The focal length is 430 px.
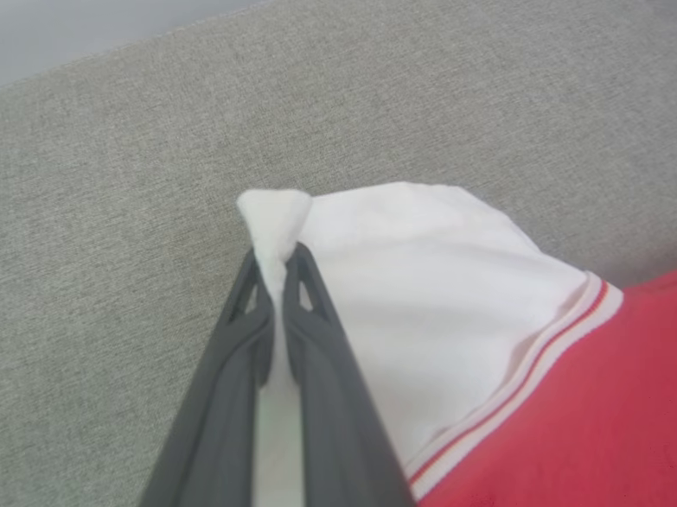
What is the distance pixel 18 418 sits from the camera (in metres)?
0.16

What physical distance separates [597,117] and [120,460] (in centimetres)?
27.7

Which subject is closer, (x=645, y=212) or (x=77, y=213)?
(x=77, y=213)

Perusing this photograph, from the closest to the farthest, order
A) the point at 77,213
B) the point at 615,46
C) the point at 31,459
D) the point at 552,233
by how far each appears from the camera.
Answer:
the point at 31,459, the point at 77,213, the point at 552,233, the point at 615,46

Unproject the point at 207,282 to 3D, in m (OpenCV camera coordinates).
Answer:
(-0.056, 0.012, 0.180)

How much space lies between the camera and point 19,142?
189mm

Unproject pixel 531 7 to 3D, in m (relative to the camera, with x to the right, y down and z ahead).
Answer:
(0.114, -0.146, 0.248)

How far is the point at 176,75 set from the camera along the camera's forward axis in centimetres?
20.8

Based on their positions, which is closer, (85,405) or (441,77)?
(85,405)

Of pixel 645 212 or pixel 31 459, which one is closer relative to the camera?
pixel 31 459

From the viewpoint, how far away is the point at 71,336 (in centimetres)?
16.8

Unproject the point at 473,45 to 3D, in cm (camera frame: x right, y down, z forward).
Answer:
(7.5, -11.6, 23.3)

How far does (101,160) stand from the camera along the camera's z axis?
0.622 feet

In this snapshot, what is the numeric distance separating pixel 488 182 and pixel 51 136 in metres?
0.21

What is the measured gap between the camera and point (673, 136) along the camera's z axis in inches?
9.12

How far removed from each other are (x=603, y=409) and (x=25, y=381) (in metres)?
0.24

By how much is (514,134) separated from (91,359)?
223 mm

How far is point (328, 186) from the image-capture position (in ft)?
0.65

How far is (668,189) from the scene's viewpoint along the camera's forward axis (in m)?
0.22

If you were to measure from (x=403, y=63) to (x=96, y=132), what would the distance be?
0.532ft

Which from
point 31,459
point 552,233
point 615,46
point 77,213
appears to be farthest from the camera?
point 615,46

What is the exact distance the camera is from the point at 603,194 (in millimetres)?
216

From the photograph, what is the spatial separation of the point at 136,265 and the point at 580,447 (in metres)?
0.20
